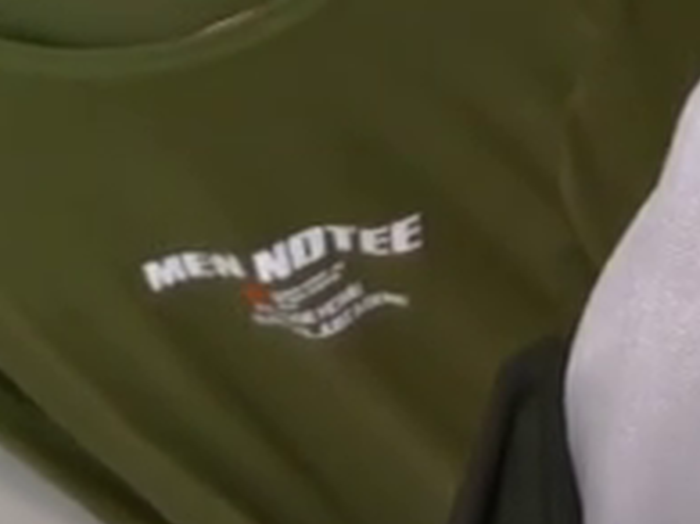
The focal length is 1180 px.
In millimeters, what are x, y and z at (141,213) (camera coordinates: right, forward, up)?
(-92, 549, 20)

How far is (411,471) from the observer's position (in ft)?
2.24

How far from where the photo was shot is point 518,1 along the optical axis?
1.517 feet

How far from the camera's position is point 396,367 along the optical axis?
2.032ft

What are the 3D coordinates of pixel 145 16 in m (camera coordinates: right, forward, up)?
(-0.077, 0.479, 0.094)

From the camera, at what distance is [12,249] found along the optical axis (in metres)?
0.56

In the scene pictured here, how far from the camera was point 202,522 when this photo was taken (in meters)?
0.69

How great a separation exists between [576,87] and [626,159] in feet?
0.13

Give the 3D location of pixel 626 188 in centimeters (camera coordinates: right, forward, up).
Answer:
(12.3, 50.8, 3.2)

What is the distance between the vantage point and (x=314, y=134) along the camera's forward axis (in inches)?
20.21

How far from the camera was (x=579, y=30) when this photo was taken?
47.0 cm

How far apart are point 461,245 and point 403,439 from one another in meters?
0.15

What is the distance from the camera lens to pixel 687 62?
1.564 feet

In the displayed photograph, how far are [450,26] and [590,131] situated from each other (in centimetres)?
7.6

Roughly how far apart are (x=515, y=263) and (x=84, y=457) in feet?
0.90

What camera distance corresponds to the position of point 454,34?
473 millimetres
